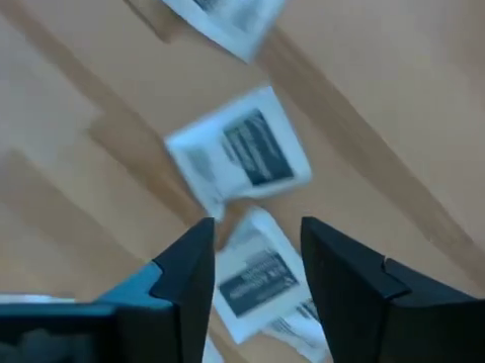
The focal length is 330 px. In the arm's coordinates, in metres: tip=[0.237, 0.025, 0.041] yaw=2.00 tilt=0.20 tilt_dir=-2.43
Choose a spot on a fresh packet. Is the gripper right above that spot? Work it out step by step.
Fresh packet: pixel (237, 152)
Where the gripper would land: (261, 198)
Gap right in the picture ≈ -0.012 m
Gap up in the picture ≈ 0.023 m
Picture right, in the arm's axes = (cos(yaw), sin(yaw)) = (cos(2.00), sin(2.00)) = (-0.416, 0.909)
Picture up, in the arm's axes = (-sin(yaw), cos(yaw)) = (-0.909, -0.416)
Move = gap right * picture right + gap up * picture up = -0.012 * (-0.416, 0.909) + 0.023 * (-0.909, -0.416) = (-0.016, -0.020) m
Target = tip + move = (0.237, 0.025) + (-0.016, -0.020) = (0.221, 0.005) m
Distance to move = sqrt((-0.016)^2 + (-0.020)^2) = 0.026 m
Lined up (within 0.02 m)? 0.026 >= 0.02, so no
